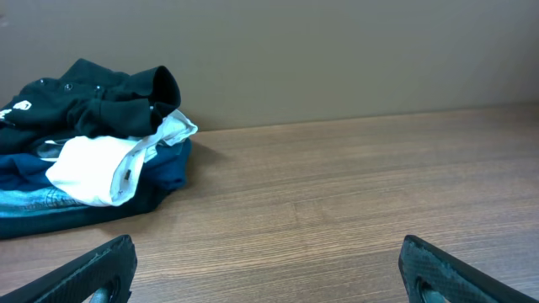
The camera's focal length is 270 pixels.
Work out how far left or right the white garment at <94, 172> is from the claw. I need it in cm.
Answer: It's 20.3 centimetres to the left.
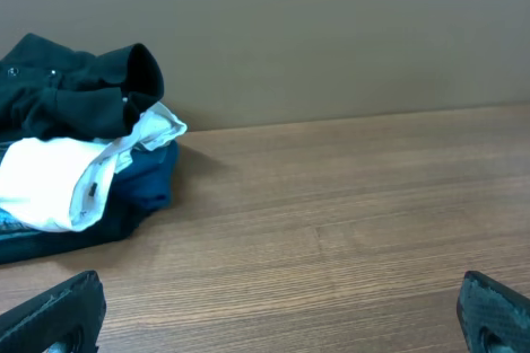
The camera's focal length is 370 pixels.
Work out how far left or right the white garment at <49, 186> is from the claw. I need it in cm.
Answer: It's 20.2 centimetres to the left.
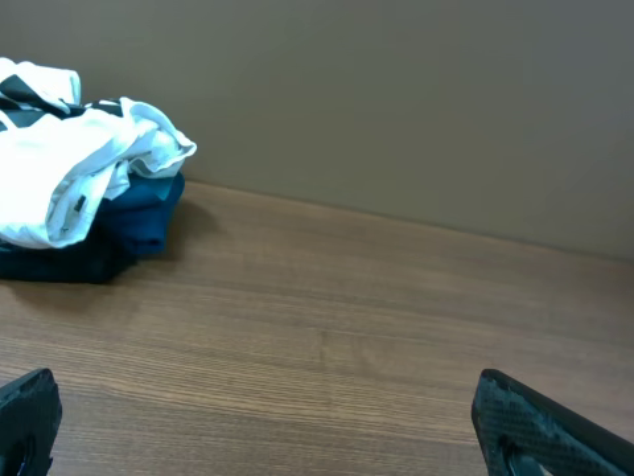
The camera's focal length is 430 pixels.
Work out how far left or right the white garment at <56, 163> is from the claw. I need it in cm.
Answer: It's 16.6 centimetres to the left.
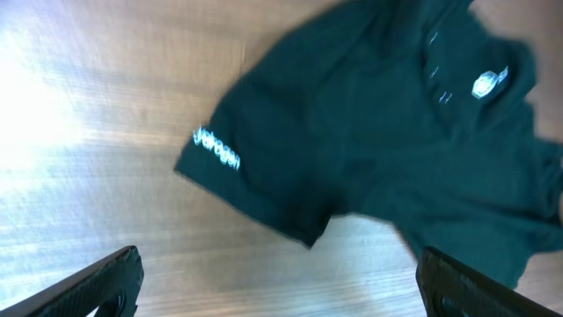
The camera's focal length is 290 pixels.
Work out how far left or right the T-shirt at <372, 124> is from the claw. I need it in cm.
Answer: It's 10.0 centimetres to the right.
